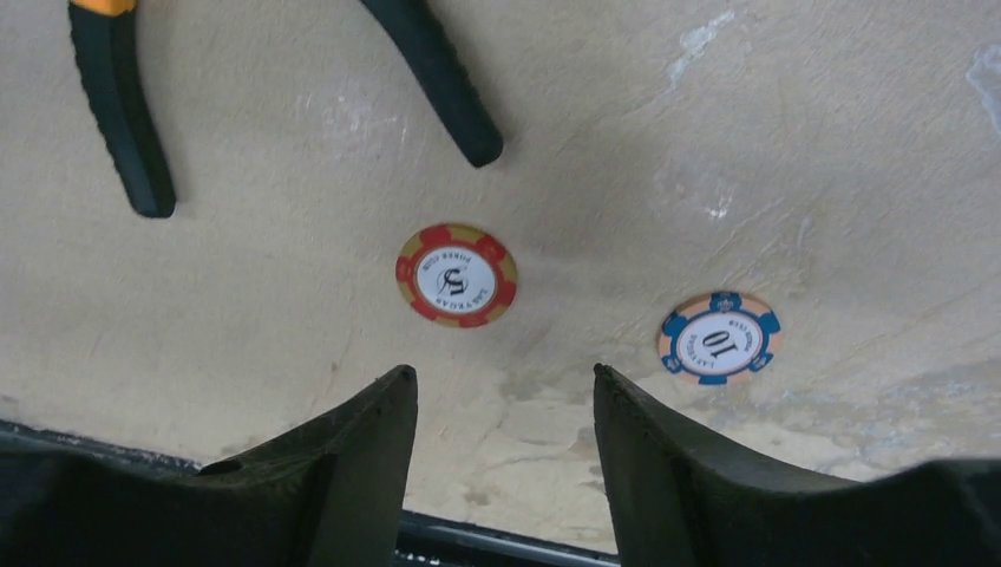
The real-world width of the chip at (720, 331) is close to 4.0 cm.
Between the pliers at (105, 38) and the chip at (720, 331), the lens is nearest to the pliers.
